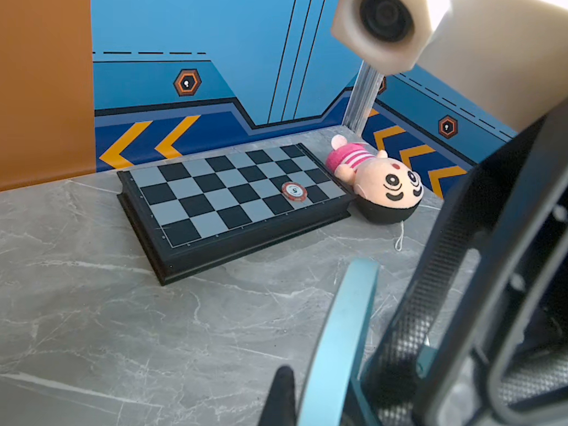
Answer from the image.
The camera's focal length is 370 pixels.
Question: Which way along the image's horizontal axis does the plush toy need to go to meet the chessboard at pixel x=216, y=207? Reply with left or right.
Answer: left

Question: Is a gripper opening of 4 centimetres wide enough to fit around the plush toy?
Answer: no

